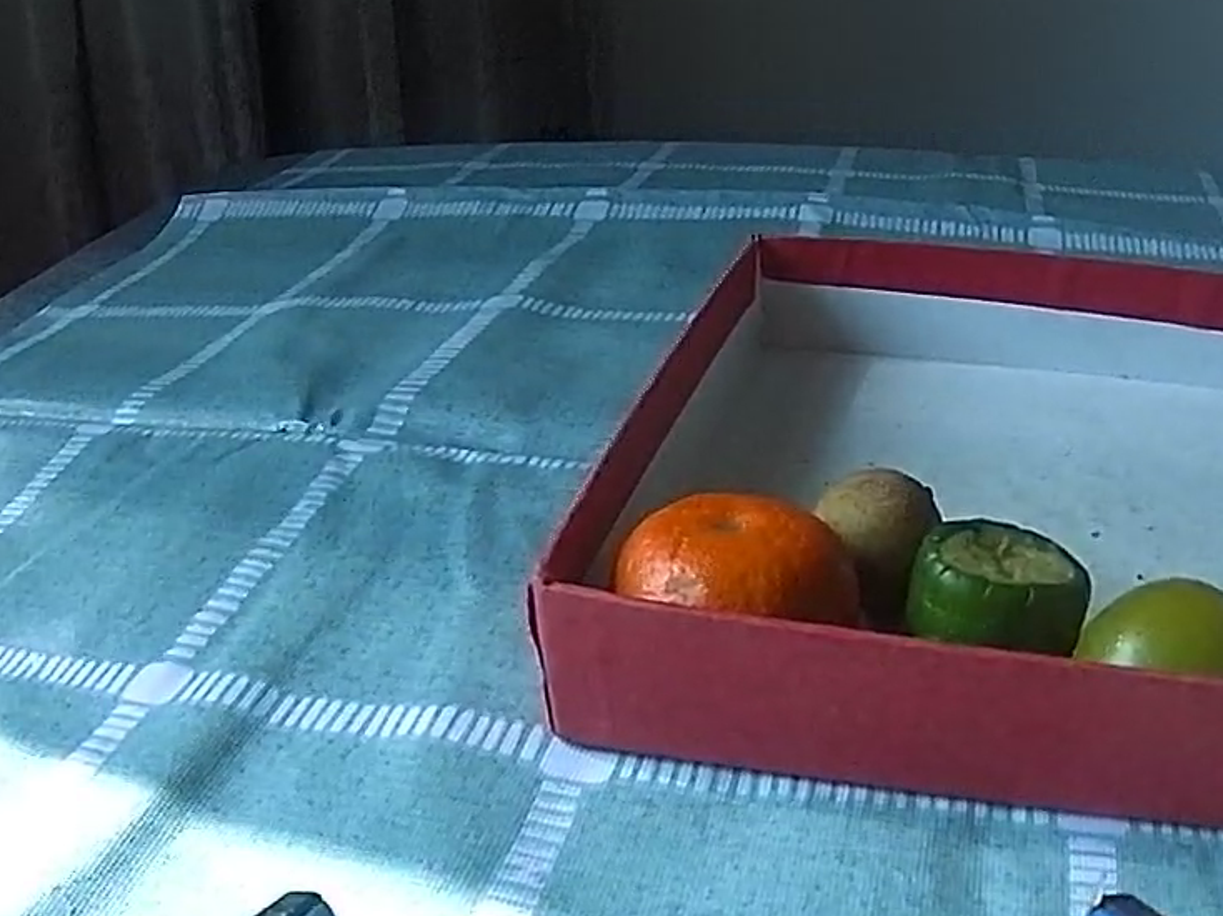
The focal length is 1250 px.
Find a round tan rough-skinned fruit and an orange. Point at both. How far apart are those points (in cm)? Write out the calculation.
Round tan rough-skinned fruit: at (877, 507), depth ≈ 22.8 cm
Orange: at (702, 552), depth ≈ 20.7 cm
Gap across the image ≈ 3.3 cm
Depth gap = 22.8 - 20.7 = 2.1 cm
Total distance = √(gap across the image² + depth gap²) = √(3.3² + 2.1²) = 3.9 cm
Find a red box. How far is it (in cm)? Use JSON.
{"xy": [1210, 393], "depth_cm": 32.6}
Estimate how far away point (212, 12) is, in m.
0.747
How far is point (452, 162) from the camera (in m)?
0.591
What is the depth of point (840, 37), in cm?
112.8
